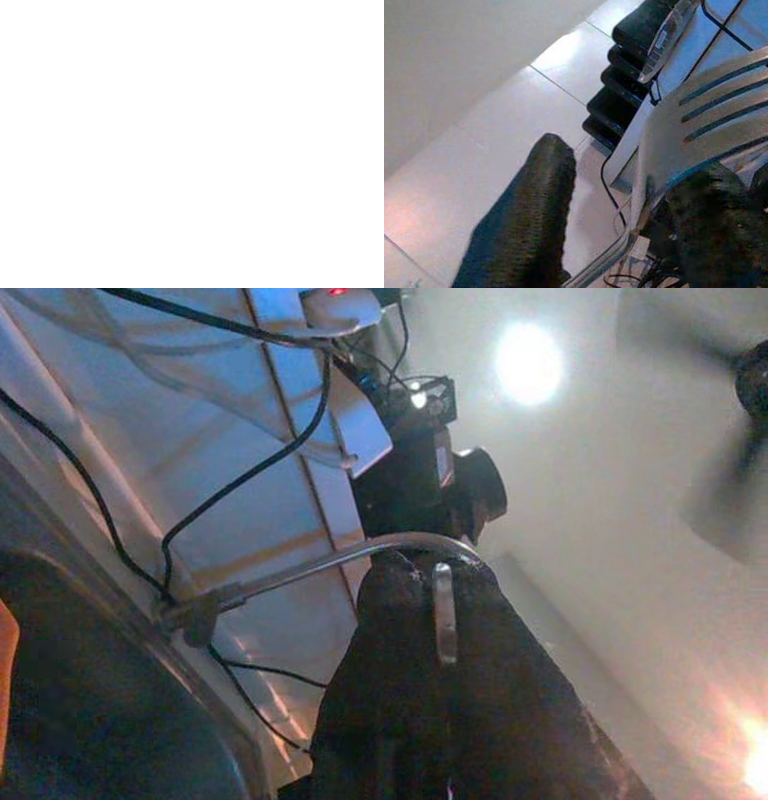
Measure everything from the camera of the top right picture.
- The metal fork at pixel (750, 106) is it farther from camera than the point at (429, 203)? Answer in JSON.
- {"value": false}
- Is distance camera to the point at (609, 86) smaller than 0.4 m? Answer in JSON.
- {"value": false}
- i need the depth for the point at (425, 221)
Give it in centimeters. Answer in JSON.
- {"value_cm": 78.7}
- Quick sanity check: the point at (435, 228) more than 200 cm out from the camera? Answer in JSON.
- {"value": false}
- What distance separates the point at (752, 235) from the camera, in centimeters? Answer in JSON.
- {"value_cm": 6.4}
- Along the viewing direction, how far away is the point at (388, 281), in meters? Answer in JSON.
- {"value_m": 0.731}
